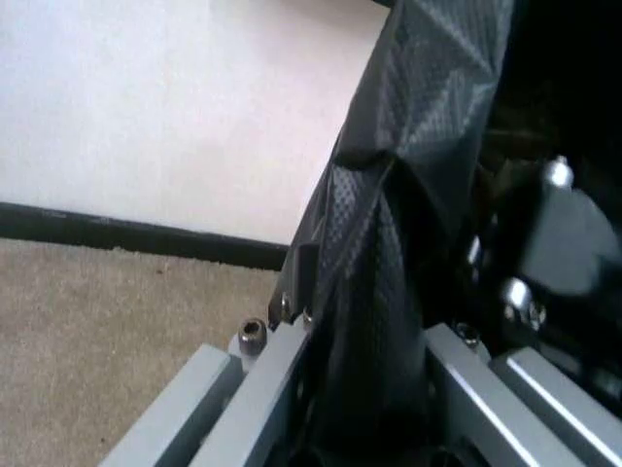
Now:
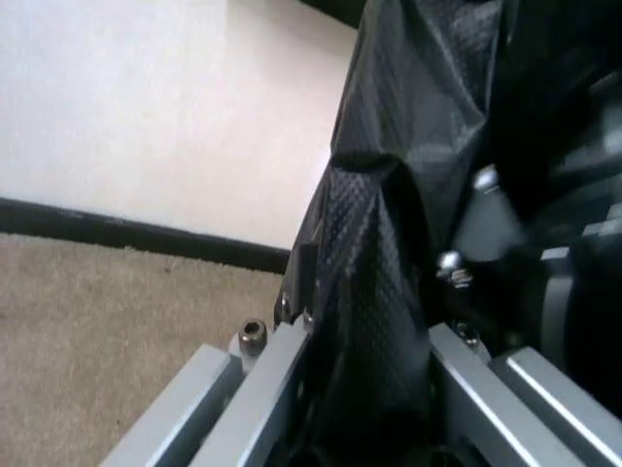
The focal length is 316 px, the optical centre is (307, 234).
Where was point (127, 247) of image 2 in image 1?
[116, 248]
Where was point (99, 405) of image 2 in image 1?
[83, 421]
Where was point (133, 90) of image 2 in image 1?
[113, 76]
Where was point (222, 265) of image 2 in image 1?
[218, 264]
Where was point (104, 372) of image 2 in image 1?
[89, 384]
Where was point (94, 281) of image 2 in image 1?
[80, 286]
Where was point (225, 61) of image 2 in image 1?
[214, 41]
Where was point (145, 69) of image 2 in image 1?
[125, 52]
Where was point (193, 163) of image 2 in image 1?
[183, 156]
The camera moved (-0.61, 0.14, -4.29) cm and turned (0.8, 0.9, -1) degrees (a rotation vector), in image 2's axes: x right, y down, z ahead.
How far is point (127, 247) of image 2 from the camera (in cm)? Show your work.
Match in image 1: (116, 248)
Lens distortion: small
With the camera's turn undone = (116, 248) rotated by (-0.8, -0.9, 1) degrees = (109, 249)
Parallax in x = 109 - 127 = -18 px
Pixels from centre = 109 - 307 = -198 px
Depth = (focal length × move right - pixels from centre × move ahead) / parallax = (316 × (-0.61) - (-198) × (-4.29)) / (-18) = (-192.76 - 849.42) / (-18) = -1042.18 / (-18) = 57.9 cm
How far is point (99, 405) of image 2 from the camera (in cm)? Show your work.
Match in image 1: (83, 421)
Lens distortion: small, but non-square pixels can throw off triangulation
Depth ≈ 43.1 cm
